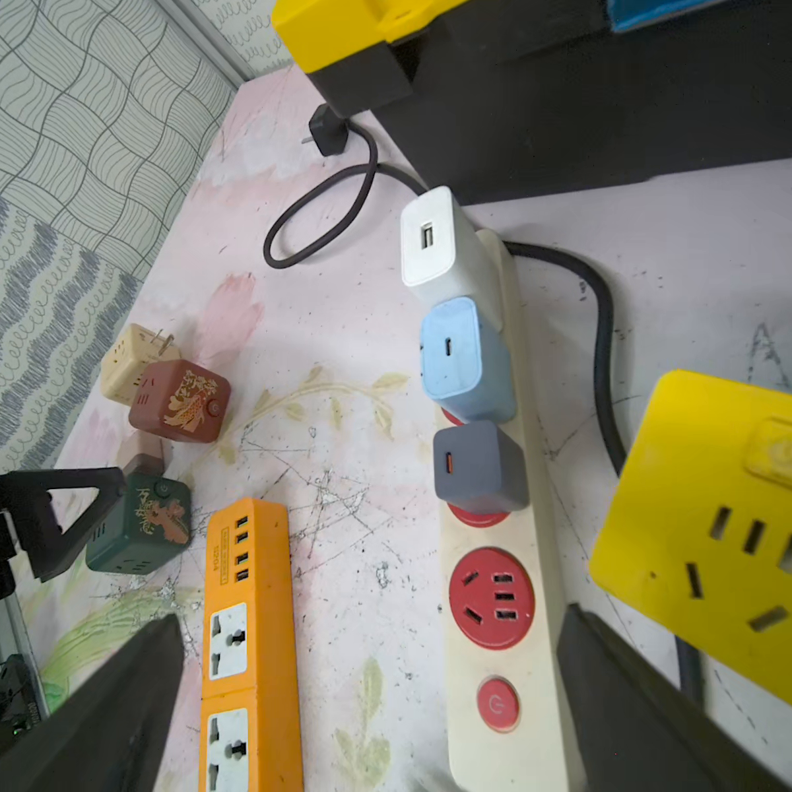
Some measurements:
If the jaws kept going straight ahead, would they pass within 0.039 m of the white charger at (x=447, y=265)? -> No.
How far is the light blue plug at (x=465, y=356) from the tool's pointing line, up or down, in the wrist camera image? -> Up 0.017 m.
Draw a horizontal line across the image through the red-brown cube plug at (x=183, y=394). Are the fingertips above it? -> No.
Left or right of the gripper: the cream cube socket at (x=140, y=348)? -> Left.
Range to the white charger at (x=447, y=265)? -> 0.183 m.
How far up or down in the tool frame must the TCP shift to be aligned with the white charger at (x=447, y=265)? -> Up 0.048 m.
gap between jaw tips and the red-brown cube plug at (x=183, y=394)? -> 0.315 m.
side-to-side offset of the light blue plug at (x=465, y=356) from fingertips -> Right 0.040 m.
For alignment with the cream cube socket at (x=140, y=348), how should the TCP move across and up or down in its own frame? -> Left 0.226 m; down 0.075 m.
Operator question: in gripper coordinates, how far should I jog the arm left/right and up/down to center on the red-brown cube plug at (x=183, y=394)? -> Left 0.153 m; down 0.081 m.
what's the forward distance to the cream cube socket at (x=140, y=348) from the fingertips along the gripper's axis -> 0.345 m.
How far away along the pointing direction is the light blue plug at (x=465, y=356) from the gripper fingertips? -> 0.107 m.
